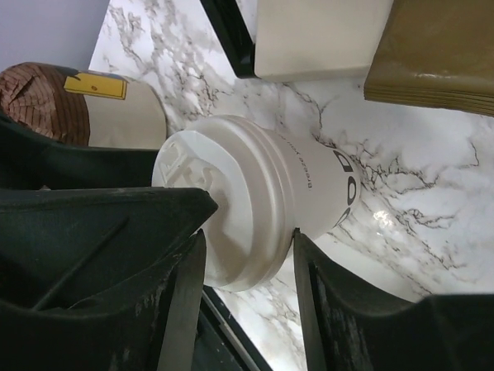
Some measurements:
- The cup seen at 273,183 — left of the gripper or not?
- No
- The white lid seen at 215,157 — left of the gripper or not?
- Yes
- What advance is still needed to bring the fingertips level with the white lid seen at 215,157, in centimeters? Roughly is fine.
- 2 cm
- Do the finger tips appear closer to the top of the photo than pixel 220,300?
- Yes
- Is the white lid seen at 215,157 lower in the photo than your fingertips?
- No
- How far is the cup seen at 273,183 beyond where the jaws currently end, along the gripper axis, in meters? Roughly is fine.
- 0.01 m
